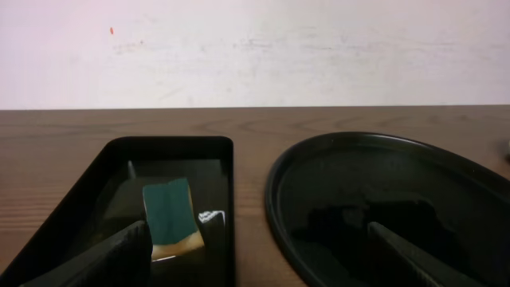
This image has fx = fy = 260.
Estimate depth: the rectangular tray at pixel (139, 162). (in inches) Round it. 16 inches
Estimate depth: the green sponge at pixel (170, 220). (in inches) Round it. 11 inches
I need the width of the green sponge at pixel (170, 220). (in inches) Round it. 2 inches
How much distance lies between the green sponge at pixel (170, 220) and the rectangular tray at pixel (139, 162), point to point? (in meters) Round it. 0.16 meters
